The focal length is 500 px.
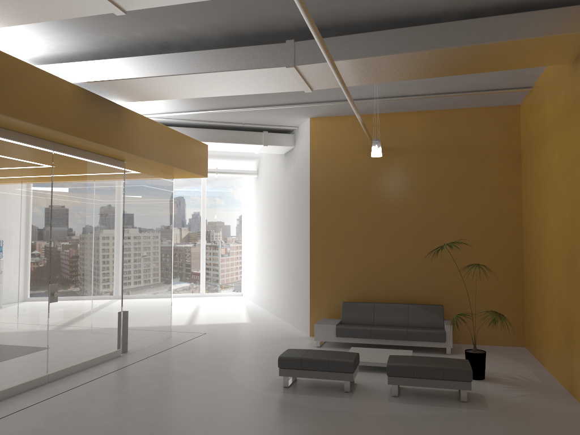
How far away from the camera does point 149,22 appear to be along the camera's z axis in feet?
19.5

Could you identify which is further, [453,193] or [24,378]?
[453,193]

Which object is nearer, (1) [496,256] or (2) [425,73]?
(2) [425,73]

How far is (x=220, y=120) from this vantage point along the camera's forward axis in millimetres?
10686

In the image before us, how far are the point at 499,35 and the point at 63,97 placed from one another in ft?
17.3

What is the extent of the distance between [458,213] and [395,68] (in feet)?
14.1

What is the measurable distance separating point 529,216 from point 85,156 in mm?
7370

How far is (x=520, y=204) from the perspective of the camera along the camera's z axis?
933 centimetres

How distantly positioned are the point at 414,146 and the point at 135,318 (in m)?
6.15

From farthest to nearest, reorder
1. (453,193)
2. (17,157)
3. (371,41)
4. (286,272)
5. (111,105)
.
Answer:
1. (286,272)
2. (453,193)
3. (111,105)
4. (17,157)
5. (371,41)

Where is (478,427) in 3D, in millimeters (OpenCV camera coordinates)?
(1946, 2168, 5174)

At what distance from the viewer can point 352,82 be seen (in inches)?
263

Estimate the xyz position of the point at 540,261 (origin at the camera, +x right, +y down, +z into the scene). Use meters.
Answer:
(3.96, 0.70, 7.95)

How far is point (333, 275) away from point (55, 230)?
5.33m

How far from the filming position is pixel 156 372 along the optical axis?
288 inches

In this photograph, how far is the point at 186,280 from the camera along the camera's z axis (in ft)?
57.5

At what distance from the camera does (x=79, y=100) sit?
6721 millimetres

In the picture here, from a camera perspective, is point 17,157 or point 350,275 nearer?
point 17,157

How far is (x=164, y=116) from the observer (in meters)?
10.4

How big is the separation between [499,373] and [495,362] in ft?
2.43

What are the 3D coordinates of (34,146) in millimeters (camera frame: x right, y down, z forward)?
(-3360, -936, 6614)

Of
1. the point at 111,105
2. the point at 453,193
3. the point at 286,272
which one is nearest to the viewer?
the point at 111,105

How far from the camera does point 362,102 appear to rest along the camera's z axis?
908 centimetres
